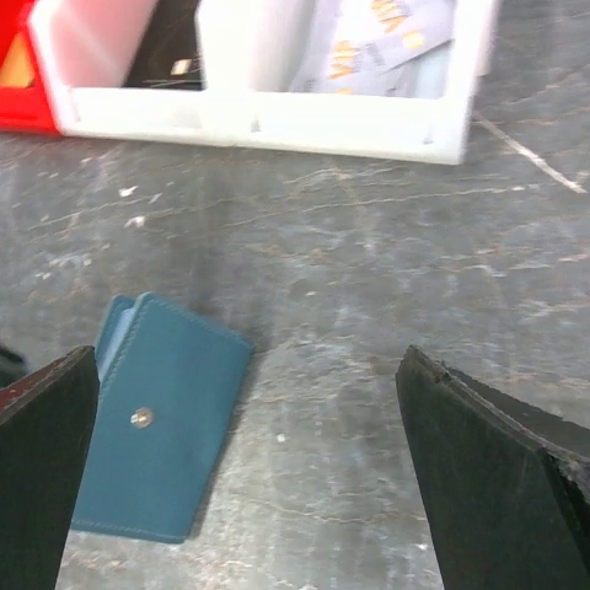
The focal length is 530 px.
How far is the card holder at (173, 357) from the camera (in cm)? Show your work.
Actual size ~ 10.3 cm
Edges: (115, 535), (186, 310)
Size in pixels = sqrt((186 - 115)**2 + (535 - 310)**2) = 236 px
Depth = focal length * actual size / size in pixels = 530 * 10.3 / 236 = 23.1 cm
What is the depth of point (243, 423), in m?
0.27
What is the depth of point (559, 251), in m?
0.25
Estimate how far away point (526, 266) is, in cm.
25.0
